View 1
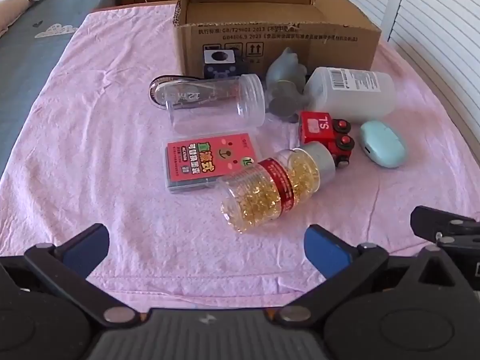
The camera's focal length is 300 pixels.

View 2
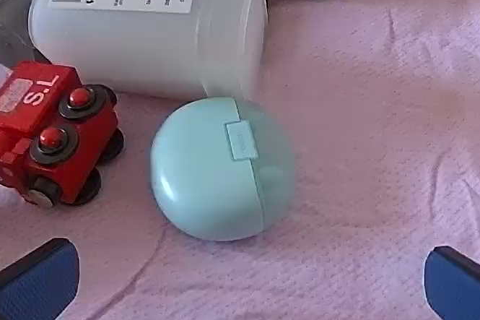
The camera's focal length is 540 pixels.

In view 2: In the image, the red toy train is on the left.
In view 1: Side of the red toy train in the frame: right.
